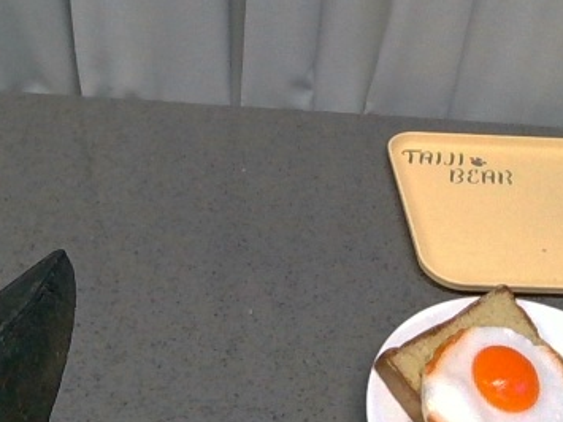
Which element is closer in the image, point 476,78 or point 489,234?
point 489,234

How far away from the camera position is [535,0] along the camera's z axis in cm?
63.8

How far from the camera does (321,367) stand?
1.437 ft

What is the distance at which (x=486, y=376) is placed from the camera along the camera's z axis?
1.237 feet

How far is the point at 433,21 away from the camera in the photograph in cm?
64.8

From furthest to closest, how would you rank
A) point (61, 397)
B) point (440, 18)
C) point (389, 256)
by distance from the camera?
point (440, 18) → point (389, 256) → point (61, 397)

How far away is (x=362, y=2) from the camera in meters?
0.644

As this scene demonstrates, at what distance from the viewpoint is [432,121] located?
72.1cm

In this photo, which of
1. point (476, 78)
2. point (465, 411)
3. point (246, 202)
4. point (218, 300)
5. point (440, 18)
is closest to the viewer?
point (465, 411)

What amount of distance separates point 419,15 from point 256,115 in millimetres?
209

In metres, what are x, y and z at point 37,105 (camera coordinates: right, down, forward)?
(-0.276, -0.119, 0.706)

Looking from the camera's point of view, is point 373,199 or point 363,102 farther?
point 363,102

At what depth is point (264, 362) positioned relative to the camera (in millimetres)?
438

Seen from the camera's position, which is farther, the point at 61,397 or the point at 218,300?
the point at 218,300

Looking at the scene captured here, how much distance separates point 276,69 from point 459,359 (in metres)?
0.408

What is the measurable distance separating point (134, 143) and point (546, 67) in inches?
17.88

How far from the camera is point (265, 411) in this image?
0.408 metres

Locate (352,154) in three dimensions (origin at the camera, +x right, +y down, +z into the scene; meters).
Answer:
(0.075, -0.059, 0.663)

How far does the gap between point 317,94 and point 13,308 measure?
654 mm

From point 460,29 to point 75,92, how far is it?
442 millimetres

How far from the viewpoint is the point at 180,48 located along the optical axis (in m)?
0.683

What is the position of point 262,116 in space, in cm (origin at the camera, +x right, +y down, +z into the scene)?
(-2.1, -10.7, 71.3)

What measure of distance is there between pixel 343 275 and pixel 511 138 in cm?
29.4
